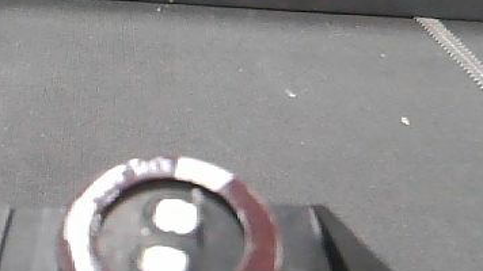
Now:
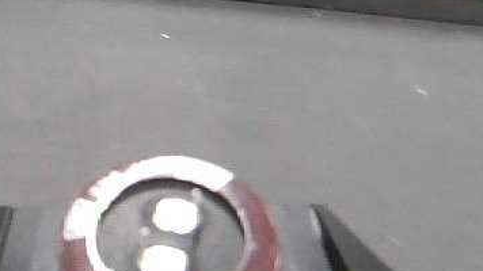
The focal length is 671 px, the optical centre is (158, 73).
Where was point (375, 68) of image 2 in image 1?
[231, 69]
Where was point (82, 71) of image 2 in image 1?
out of view
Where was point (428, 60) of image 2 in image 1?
[292, 55]
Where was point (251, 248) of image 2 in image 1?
moved
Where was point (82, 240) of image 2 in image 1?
moved
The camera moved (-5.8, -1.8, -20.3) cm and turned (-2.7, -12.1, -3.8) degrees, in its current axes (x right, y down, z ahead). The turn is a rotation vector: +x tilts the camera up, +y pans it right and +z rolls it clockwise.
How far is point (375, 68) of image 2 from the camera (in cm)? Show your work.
In image 1: (231, 69)
Lens distortion: small
With the camera's turn undone = (231, 69) rotated by (2.7, 12.1, 3.8) degrees = (381, 46)
Disparity in y = 46 - 68 = -22 px
Pixels from centre = 46 - 73 = -27 px
Depth = (focal length * move down - pixels from centre * move ahead) / disparity = (671 * (-1.8) - (-27) * (-20.3)) / (-22) = (-1207.8 - 548.1) / (-22) = -1755.9 / (-22) = 79.8 cm
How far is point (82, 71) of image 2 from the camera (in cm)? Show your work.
In image 1: out of view, so can't triangulate
Estimated depth ~ 76.4 cm
